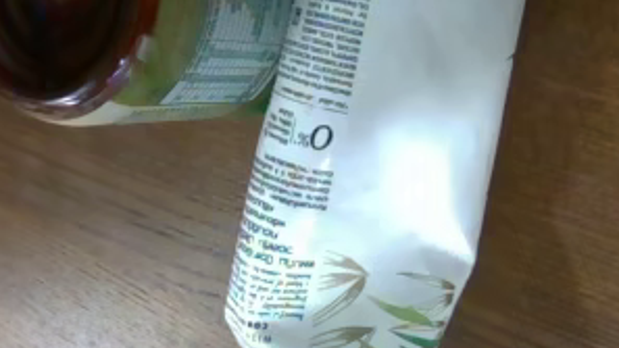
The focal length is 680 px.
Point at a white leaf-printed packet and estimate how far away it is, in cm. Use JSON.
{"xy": [386, 111], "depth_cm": 15.5}
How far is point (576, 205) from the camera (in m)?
0.183
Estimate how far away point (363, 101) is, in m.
0.153
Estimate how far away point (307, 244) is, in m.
0.164
